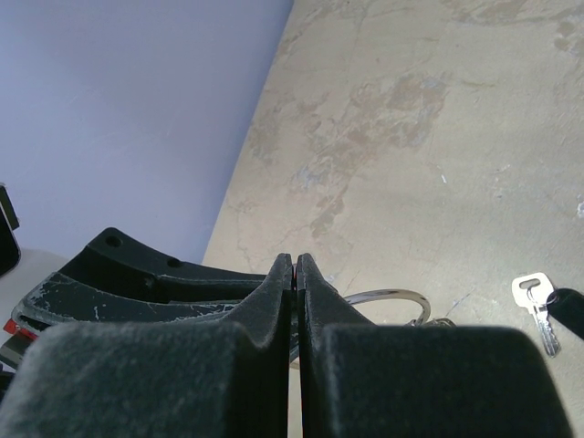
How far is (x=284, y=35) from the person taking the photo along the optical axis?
2.132 ft

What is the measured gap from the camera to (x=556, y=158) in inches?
10.05

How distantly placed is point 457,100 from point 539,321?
0.204m

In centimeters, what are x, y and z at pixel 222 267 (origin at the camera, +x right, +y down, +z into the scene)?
(-12.6, 7.3, 59.5)

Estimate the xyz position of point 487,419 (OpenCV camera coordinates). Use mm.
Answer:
(16, 16, 29)

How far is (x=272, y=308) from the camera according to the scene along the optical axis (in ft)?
0.292

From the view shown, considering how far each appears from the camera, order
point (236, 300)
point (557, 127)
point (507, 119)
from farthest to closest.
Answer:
point (507, 119)
point (557, 127)
point (236, 300)

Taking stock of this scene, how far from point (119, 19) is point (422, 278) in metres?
0.582

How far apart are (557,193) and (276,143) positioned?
0.399 metres

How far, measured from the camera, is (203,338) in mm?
34

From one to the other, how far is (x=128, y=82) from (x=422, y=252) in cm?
52.3

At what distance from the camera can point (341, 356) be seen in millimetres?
33

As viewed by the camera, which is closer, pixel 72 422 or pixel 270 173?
pixel 72 422

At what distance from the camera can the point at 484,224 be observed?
28.2cm

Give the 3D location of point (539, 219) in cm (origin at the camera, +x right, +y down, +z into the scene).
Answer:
(17.3, -0.3, 25.3)

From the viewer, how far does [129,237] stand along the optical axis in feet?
0.614

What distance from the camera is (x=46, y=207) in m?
0.540

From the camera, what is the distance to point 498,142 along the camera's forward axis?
0.291 m

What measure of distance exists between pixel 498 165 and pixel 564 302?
0.377 ft

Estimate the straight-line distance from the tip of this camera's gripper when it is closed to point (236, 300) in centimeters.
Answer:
3.9

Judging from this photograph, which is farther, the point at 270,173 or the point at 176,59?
the point at 176,59

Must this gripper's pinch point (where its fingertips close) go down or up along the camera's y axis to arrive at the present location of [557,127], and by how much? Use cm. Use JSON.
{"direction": "up", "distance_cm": 8.7}

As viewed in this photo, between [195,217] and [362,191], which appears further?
[195,217]

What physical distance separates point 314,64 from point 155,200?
351 millimetres

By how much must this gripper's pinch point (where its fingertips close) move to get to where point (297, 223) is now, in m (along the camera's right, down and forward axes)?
(0.001, -0.017, 0.319)

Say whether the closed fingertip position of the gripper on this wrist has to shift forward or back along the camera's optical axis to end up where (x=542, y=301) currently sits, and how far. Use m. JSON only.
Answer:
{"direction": "forward", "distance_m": 0.089}

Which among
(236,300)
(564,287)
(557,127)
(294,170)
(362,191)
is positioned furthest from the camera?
(294,170)
